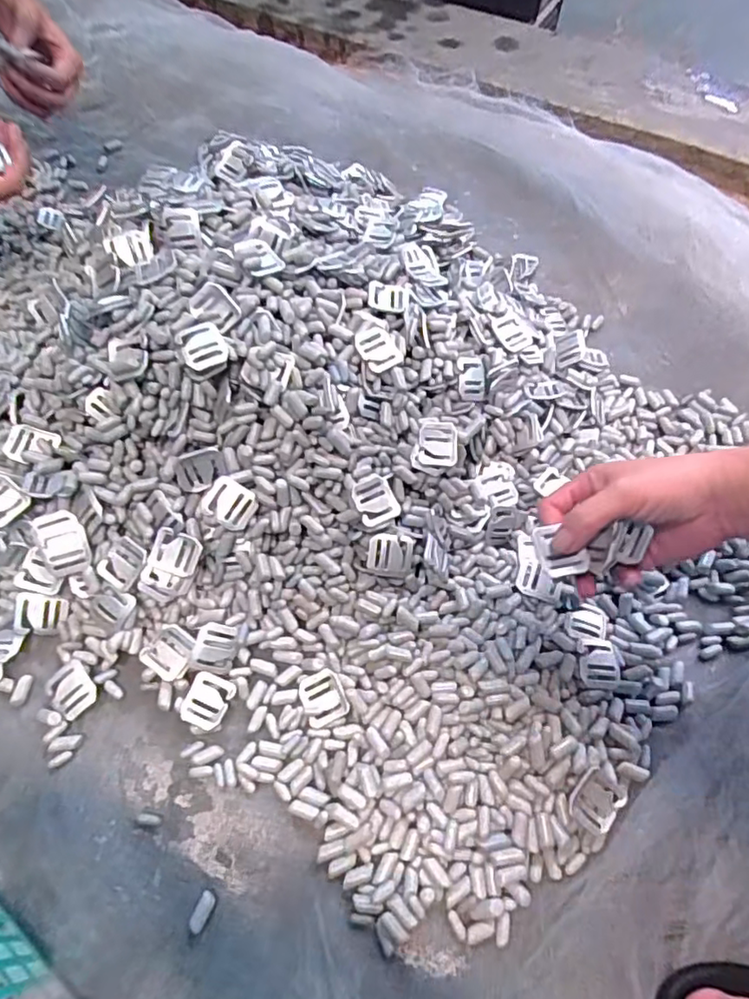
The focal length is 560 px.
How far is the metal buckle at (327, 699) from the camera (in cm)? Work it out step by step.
Opposite edges: (311, 674), (334, 724)
Real span ≈ 3.8 cm
Span in the image = sqrt((334 - 311)^2 + (724 - 674)^2) = 55 px
Distance from the camera = focal length * real span / span in the image = 560 * 3.8 / 55 = 38.7 cm
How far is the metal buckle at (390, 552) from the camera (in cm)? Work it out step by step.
Opposite edges: (366, 555), (413, 555)
Real span ≈ 3.5 cm
Span in the image = 413 - 366 = 47 px
Distance from the camera = focal length * real span / span in the image = 560 * 3.5 / 47 = 41.7 cm
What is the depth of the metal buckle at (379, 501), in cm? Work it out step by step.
Opposite edges: (362, 477), (387, 525)
Real span ≈ 4.1 cm
Span in the image = sqrt((387 - 362)^2 + (525 - 477)^2) = 54 px
Distance from the camera = focal length * real span / span in the image = 560 * 4.1 / 54 = 42.5 cm
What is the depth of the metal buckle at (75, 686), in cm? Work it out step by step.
Opposite edges: (52, 709), (89, 675)
Real span ≈ 3.6 cm
Span in the image = sqrt((89 - 52)^2 + (709 - 675)^2) = 50 px
Distance from the camera = focal length * real span / span in the image = 560 * 3.6 / 50 = 40.3 cm
